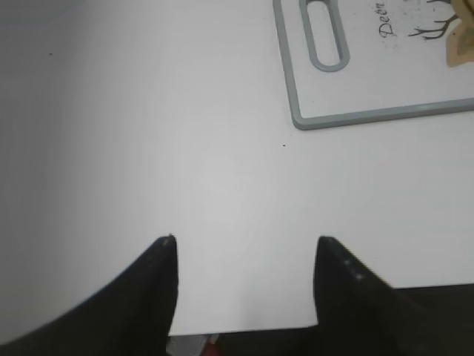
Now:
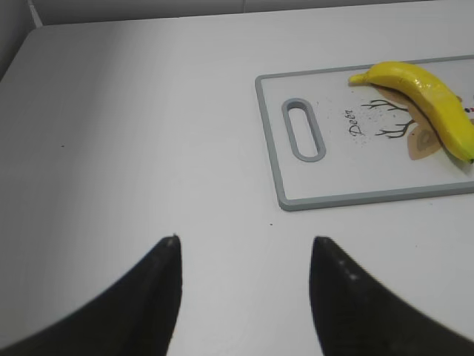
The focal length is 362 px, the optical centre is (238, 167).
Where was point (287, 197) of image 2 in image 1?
[302, 115]
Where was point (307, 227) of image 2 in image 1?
[324, 148]
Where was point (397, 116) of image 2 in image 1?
[437, 10]
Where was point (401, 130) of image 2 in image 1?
[441, 29]
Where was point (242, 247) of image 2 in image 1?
[252, 171]
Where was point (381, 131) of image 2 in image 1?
[417, 31]
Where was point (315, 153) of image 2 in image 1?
[337, 61]
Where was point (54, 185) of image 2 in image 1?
[44, 101]
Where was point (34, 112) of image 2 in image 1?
[10, 11]
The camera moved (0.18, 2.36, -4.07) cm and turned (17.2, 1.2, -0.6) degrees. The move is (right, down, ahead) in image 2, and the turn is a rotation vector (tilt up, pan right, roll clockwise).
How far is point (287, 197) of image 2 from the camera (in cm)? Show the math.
In image 1: (302, 115)
Lens distortion: small
Without the rotation = (302, 115) rotated by (-17.2, -1.2, 0.6) degrees = (294, 225)
Parallax in y = 225 - 197 = 28 px
Pixels from centre = 225 - 167 = 58 px
Depth = (focal length * move down - pixels from centre * move ahead) / parallax = (362 * 2.36 - 58 * (-4.07)) / 28 = (854.32 - (-236.06)) / 28 = 1090.38 / 28 = 38.9 cm
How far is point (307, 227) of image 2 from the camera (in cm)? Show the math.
In image 1: (324, 148)
Lens distortion: small
Without the rotation = (324, 148) rotated by (-17.2, -1.2, 0.6) degrees = (318, 259)
Parallax in y = 259 - 227 = 32 px
Pixels from centre = 259 - 167 = 92 px
Depth = (focal length * move down - pixels from centre * move ahead) / parallax = (362 * 2.36 - 92 * (-4.07)) / 32 = (854.32 - (-374.44)) / 32 = 1228.76 / 32 = 38.4 cm
